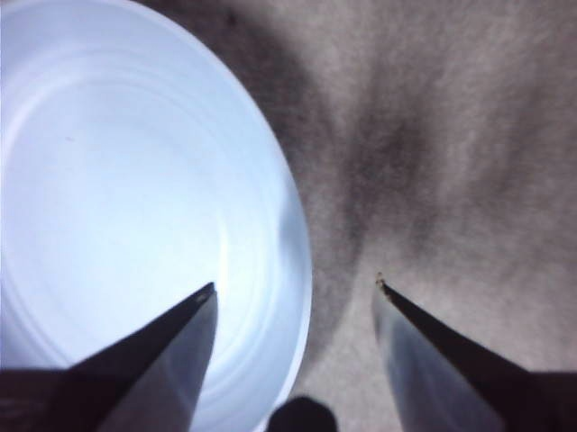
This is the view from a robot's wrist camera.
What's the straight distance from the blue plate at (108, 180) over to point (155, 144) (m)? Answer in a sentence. Going straight from the blue plate at (108, 180) to point (155, 144) covers 0.031 meters.
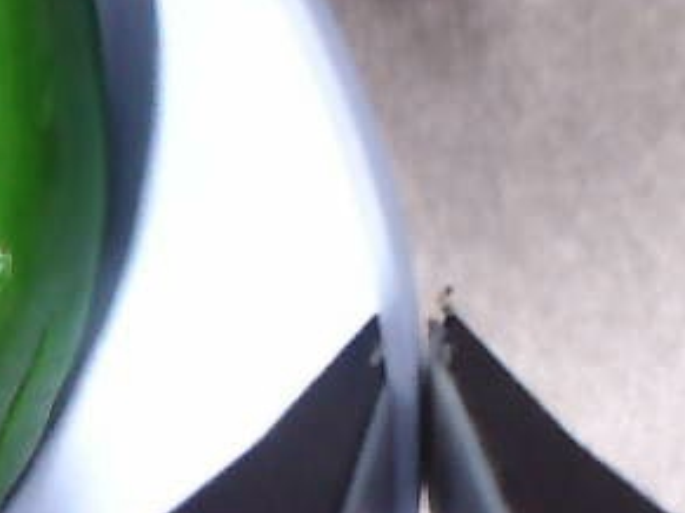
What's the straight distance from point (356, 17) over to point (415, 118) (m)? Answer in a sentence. Going straight from point (356, 17) to point (415, 118) covers 0.029 meters.
